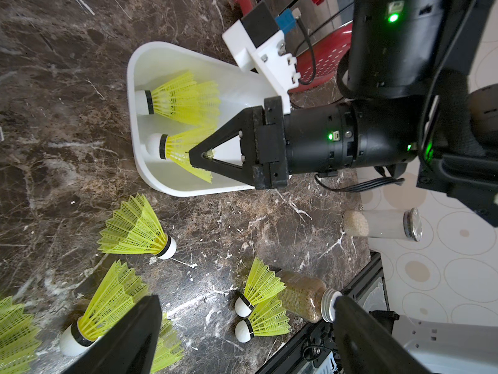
Where should a robot be, right or left of the shuttlecock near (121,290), to pull it away from the side edge of the picture it's nearest? Answer: right
If a pointer moved straight across the picture from left to right, would it pass the spice jar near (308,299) before the shuttlecock? Answer: no
If the camera's near clipping plane were pushed steadily outward, which of the shuttlecock or the spice jar would get clipped first? Answer: the shuttlecock
Flicking between left and right images of a stereo camera here, which would appear to jump more: the spice jar or the shuttlecock? Answer: the shuttlecock
